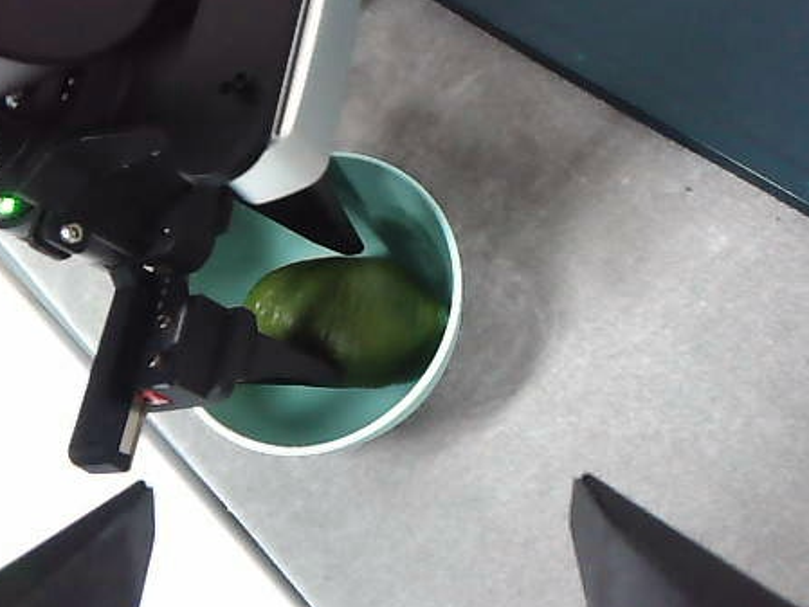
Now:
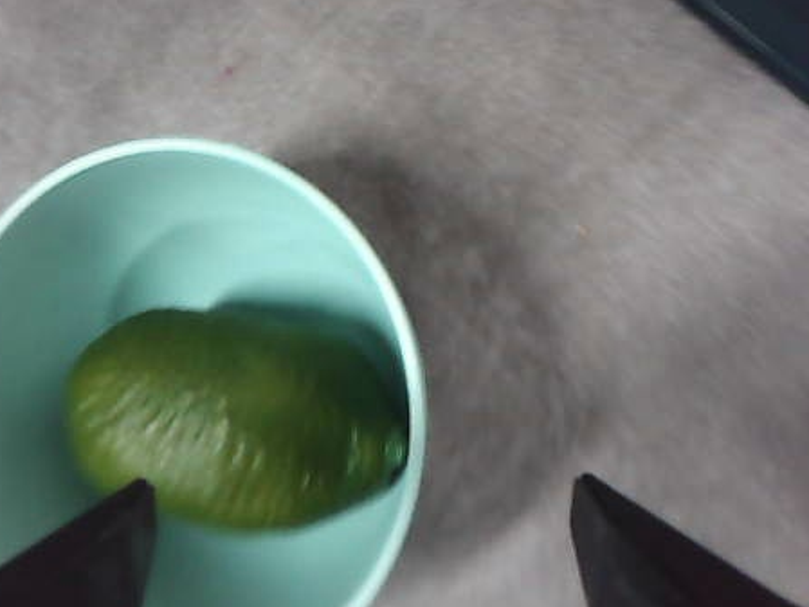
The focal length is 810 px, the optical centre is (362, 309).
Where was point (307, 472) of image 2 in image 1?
[391, 328]
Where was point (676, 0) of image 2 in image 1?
[585, 91]
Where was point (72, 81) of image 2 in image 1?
hidden
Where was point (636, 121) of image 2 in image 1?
[570, 153]
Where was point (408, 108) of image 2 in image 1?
[437, 161]
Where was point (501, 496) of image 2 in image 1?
[509, 374]
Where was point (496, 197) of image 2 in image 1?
[493, 202]
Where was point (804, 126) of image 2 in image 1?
[663, 146]
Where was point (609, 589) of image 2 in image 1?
on the gripper
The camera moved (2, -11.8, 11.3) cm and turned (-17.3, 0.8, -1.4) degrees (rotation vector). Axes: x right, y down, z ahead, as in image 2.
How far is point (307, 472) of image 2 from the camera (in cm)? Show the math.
In image 1: (391, 328)
Lens distortion: small
Without the rotation = (391, 328) rotated by (17.3, -0.8, 1.4) degrees = (383, 78)
Parallax in y = 78 - 472 = -394 px
Pixels from centre = 78 - 309 = -231 px
Depth = (focal length * move down - pixels from centre * move ahead) / parallax = (810 * (-11.8) - (-231) * 11.3) / (-394) = (-9558 - (-2610.3)) / (-394) = -6947.7 / (-394) = 17.6 cm
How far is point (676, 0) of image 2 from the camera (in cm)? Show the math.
In image 1: (585, 91)
Lens distortion: small
Without the rotation = (585, 91) rotated by (17.3, -0.8, 1.4) degrees = (613, -196)
Parallax in y = -196 - 0 = -196 px
Pixels from centre = -196 - 309 = -505 px
Depth = (focal length * move down - pixels from centre * move ahead) / parallax = (810 * (-11.8) - (-505) * 11.3) / (-196) = (-9558 - (-5706.5)) / (-196) = -3851.5 / (-196) = 19.7 cm
